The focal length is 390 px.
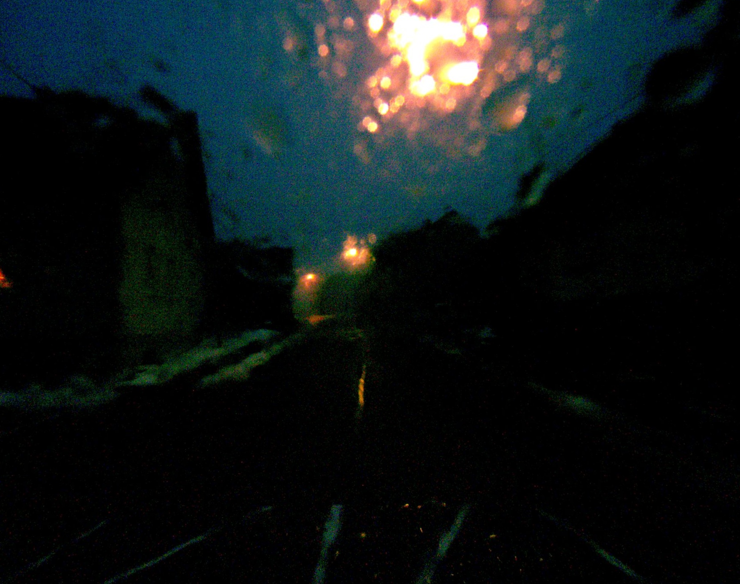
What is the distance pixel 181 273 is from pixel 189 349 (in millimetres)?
2945

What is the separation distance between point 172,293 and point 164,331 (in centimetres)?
191

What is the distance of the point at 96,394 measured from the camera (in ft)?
23.9

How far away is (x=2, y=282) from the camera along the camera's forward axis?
7805 mm

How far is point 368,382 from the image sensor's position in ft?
28.0

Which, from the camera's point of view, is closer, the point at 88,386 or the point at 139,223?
the point at 88,386

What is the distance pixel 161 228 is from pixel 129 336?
4.09 m

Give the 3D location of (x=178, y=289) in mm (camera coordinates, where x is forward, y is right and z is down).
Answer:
(13678, -7093, -92)

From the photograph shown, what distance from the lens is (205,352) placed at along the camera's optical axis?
13498mm

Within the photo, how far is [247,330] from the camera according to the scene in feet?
66.4

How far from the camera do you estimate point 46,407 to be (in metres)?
5.93

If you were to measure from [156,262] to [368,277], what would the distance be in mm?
40835

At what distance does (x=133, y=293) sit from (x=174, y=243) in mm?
4358

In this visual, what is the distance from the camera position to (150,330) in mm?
10553

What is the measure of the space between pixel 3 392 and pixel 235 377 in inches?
183

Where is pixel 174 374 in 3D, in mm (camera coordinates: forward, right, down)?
(9326, -4986, 2081)

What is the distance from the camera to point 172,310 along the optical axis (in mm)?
12821

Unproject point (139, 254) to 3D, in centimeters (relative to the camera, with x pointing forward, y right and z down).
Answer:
(982, -614, -99)

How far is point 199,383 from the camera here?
879 centimetres
